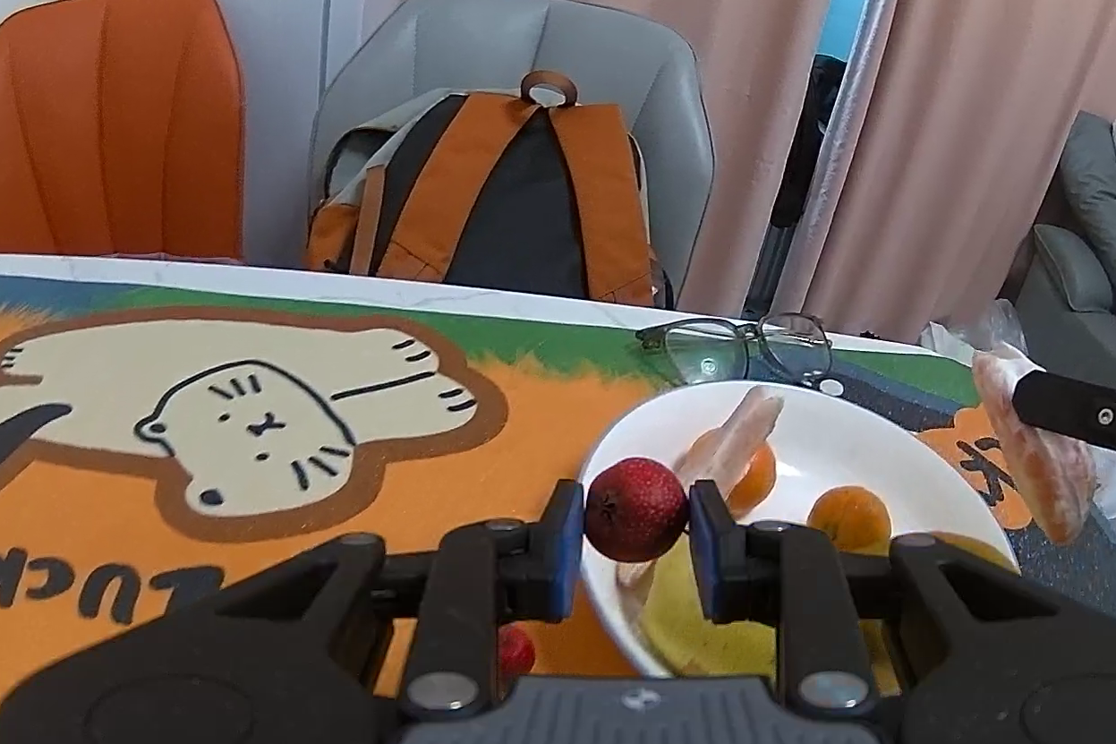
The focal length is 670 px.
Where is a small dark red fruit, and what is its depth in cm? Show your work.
Pixel: (637, 514)
Endpoints: (636, 457), (636, 561)
Size in pixels = 561 - 457 = 104 px
Real size ≈ 2.3 cm
Distance from the camera = focal length * real size / size in pixels = 670 * 2.3 / 104 = 14.8 cm
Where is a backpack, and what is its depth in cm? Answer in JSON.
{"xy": [493, 191], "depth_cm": 63.6}
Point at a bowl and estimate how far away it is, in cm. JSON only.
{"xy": [826, 441], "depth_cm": 33.2}
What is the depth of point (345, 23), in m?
0.82
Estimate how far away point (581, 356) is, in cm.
40.0
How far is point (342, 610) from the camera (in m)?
0.07
